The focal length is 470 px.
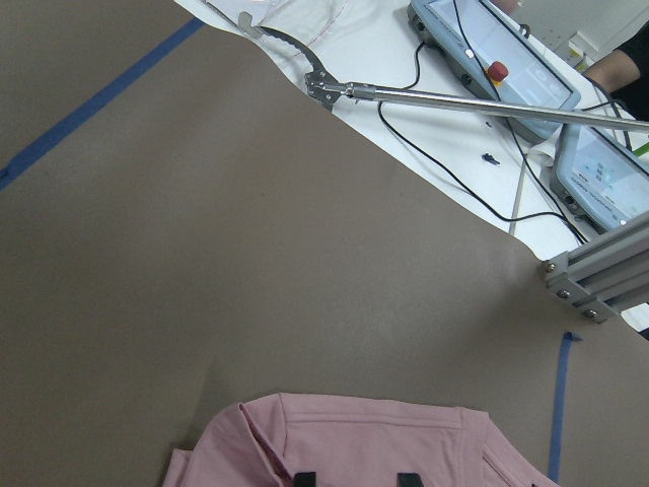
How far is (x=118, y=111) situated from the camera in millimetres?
310

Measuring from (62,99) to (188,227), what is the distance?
0.113 m

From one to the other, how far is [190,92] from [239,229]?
0.375 feet

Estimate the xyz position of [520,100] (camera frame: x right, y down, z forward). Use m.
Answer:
(0.293, -0.217, 0.705)

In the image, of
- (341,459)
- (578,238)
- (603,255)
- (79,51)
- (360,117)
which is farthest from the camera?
(578,238)

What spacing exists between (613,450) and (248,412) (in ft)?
0.979

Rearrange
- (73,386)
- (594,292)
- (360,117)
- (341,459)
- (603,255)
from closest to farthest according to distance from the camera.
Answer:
(73,386)
(341,459)
(603,255)
(594,292)
(360,117)

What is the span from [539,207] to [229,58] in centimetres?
48.5

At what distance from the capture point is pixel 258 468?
243 millimetres

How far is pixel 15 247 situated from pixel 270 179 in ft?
0.531

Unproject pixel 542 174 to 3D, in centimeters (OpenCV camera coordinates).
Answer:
(32.4, -10.8, 70.4)

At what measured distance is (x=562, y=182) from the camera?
2.224 feet

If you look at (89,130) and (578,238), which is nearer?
(89,130)

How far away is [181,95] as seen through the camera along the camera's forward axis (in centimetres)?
33.9

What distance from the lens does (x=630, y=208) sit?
72.0 centimetres

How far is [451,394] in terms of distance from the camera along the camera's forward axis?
1.066ft

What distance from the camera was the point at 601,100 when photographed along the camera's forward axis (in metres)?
0.921

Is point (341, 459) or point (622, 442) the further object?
point (622, 442)

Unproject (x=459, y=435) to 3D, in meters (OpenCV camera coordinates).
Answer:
(0.089, 0.126, 0.313)

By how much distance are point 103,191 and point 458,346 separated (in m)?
0.262

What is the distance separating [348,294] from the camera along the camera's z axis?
1.066ft

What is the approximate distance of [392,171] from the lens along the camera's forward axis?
1.318ft

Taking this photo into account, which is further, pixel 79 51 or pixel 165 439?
pixel 79 51
